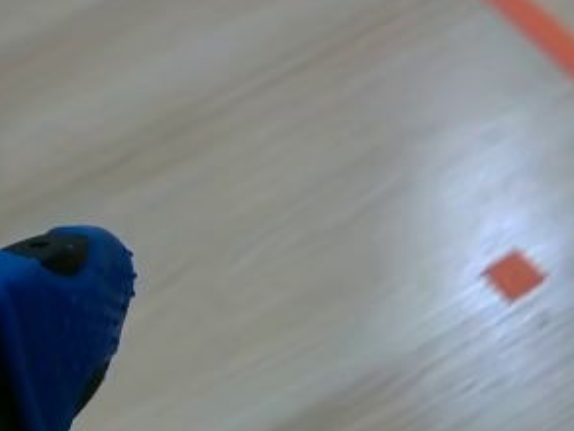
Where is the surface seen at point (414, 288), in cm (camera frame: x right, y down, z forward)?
(5.5, 3.2, 33.1)

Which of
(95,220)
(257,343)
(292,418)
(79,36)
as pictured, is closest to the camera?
(292,418)

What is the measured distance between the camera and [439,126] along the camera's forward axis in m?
0.382

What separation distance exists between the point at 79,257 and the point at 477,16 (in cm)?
36.5

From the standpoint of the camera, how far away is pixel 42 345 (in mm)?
96

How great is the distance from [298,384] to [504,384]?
0.274 feet

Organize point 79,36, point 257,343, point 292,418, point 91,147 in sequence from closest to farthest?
1. point 292,418
2. point 257,343
3. point 91,147
4. point 79,36

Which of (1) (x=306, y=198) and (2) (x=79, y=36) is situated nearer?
(1) (x=306, y=198)

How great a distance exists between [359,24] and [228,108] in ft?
0.299

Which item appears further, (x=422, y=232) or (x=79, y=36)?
(x=79, y=36)

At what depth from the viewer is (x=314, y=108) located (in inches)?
16.14

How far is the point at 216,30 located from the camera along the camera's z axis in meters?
0.467

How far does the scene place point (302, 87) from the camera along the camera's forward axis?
421mm

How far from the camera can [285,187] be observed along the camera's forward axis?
38.2 cm

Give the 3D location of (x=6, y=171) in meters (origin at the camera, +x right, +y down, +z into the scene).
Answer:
(-0.152, -0.024, 0.436)

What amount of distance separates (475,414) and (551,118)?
0.516 feet

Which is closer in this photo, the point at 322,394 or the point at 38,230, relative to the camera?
the point at 322,394

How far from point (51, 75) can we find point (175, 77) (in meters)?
0.082

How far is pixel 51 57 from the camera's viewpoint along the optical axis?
0.489m

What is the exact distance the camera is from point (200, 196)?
1.285 ft

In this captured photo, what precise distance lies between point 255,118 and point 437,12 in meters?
0.121

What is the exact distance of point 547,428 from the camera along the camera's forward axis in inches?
11.06

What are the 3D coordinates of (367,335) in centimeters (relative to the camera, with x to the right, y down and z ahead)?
(3.4, 5.1, 32.3)
